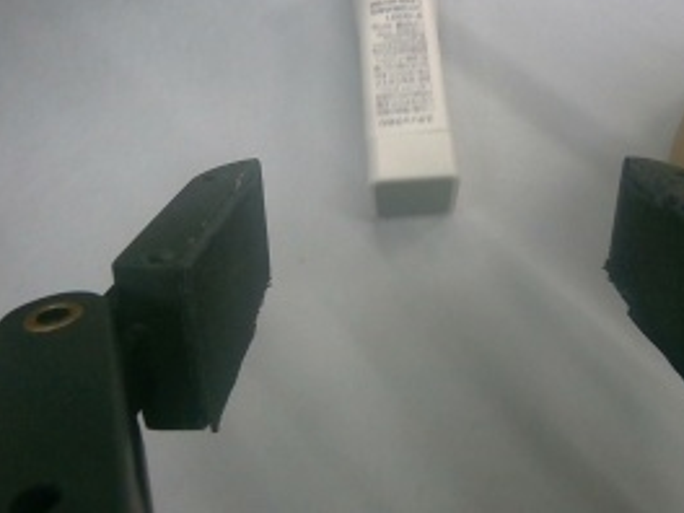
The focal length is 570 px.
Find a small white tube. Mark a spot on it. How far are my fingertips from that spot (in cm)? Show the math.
Where the fingertips would meet: at (445, 234), depth: about 11.2 cm
Small white tube: at (402, 58), depth: about 13.3 cm
Forward = object depth - fingertip depth = 13.3 - 11.2 = 2.1 cm
Right of the fingertips: about -0.8 cm
Down from the fingertips: about -4.0 cm
Straight-line distance = sqrt(forward^2 + right^2 + down^2) = sqrt(2.1^2 + (-0.8)^2 + (-4.0)^2) = 4.6 cm
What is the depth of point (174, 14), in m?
0.170
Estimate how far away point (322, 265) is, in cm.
12.9
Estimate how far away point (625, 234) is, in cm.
9.2
